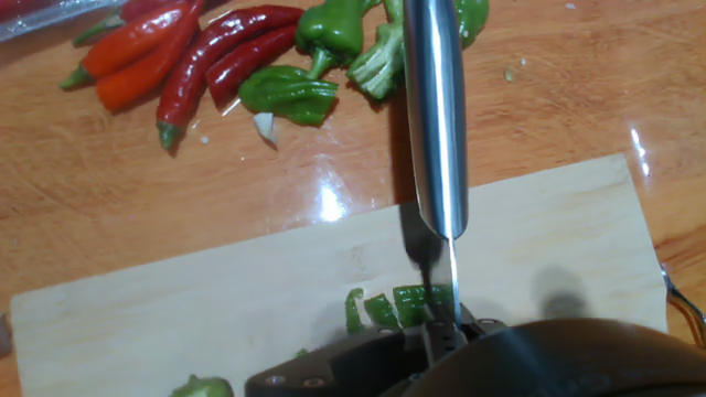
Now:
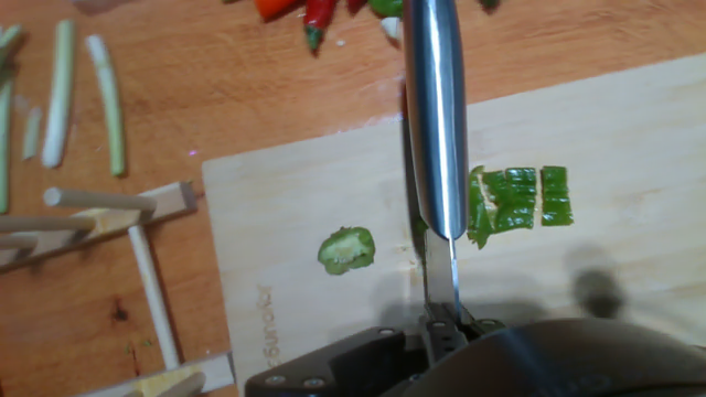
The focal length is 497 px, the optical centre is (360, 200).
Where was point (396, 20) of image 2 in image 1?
[271, 116]
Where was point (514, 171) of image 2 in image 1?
[402, 291]
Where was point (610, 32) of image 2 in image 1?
[507, 132]
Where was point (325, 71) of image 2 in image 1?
[185, 172]
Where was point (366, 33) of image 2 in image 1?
[236, 129]
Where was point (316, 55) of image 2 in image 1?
[173, 154]
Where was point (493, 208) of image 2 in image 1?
hidden
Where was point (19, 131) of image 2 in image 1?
out of view
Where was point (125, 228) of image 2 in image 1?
out of view
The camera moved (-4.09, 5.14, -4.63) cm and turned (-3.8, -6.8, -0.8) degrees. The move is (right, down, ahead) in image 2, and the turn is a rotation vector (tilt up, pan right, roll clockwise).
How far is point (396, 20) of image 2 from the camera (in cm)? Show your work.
Same point in image 1: (271, 116)
Lens distortion: small
Without the rotation = (271, 116) rotated by (3.8, 6.8, 0.8) degrees = (332, 82)
Disparity in x = 332 - 396 = -64 px
Pixels from centre = 332 - 360 = -28 px
Depth = (focal length × move right - pixels from centre × move ahead) / disparity = (497 × (-4.09) - (-28) × (-4.63)) / (-64) = (-2032.73 - 129.64) / (-64) = -2162.37 / (-64) = 33.8 cm
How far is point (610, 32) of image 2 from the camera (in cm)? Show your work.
Same point in image 1: (507, 132)
Lens distortion: small
Without the rotation = (507, 132) rotated by (3.8, 6.8, 0.8) degrees = (577, 97)
Disparity in y = 97 - 32 = 65 px
Pixels from centre = 97 - 200 = -103 px
Depth = (focal length × move down - pixels from centre × move ahead) / disparity = (497 × 5.14 - (-103) × (-4.63)) / 65 = (2554.58 - 476.89) / 65 = 2077.69 / 65 = 32.0 cm
